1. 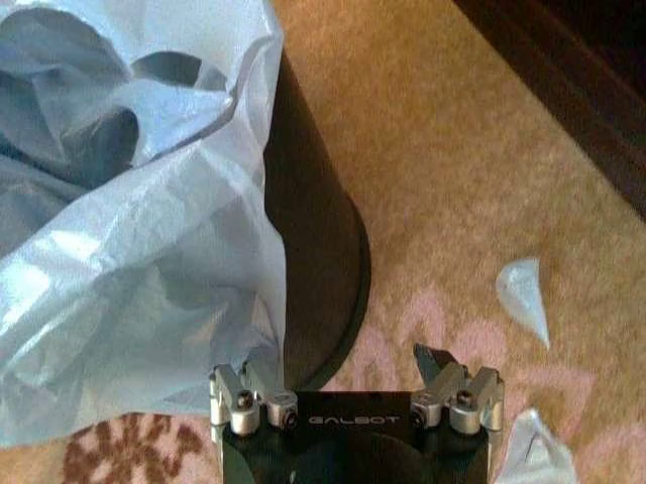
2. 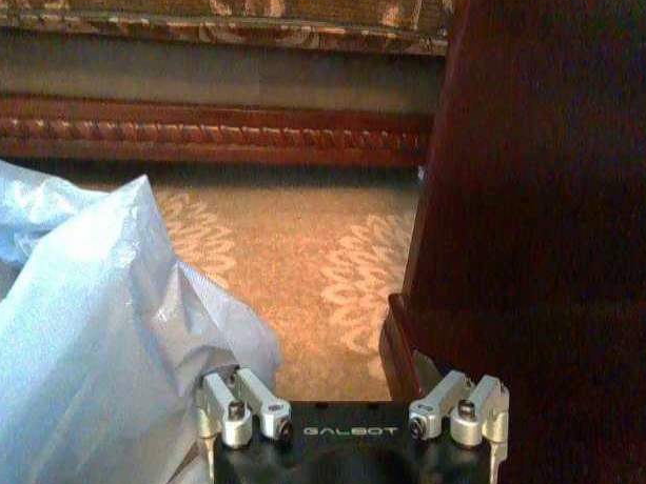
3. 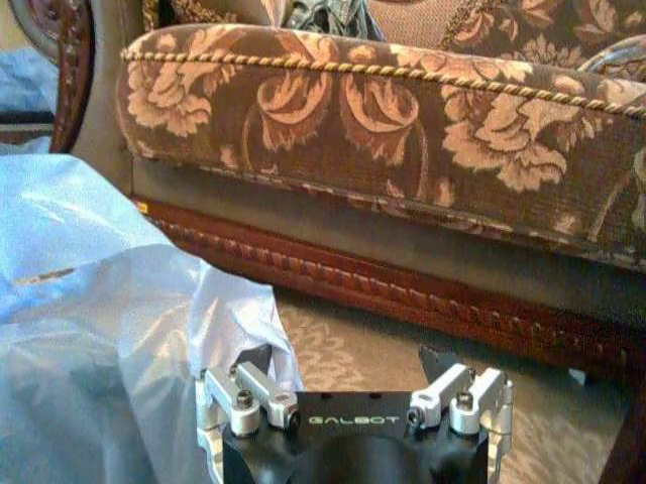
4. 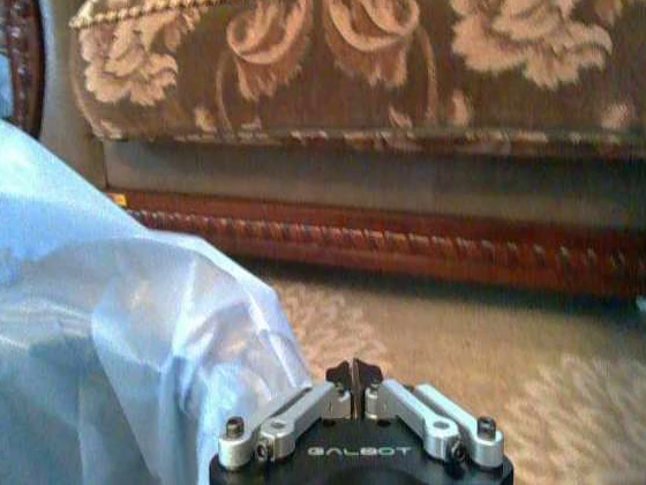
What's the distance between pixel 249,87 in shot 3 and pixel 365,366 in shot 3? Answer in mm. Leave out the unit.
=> 476
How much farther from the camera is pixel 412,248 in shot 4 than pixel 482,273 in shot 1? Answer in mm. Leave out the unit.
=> 281
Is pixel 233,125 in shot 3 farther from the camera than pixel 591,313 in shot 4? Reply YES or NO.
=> NO.
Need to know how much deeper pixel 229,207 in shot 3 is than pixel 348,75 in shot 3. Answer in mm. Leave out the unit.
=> 186
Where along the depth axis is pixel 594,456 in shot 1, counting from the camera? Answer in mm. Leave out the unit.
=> 314
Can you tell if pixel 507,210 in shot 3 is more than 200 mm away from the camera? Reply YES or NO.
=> YES.
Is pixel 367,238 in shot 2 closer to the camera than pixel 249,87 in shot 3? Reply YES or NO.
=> NO.
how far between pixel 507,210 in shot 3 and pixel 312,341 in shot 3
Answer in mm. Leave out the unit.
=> 438
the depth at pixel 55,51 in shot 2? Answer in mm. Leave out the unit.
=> 586
